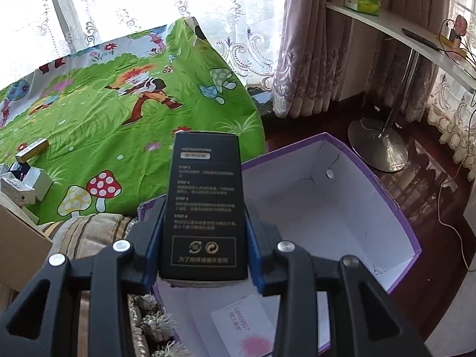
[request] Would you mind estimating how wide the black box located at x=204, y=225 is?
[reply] It's about 3.7 centimeters across.
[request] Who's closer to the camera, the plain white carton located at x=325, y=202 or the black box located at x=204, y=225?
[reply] The black box is nearer the lens.
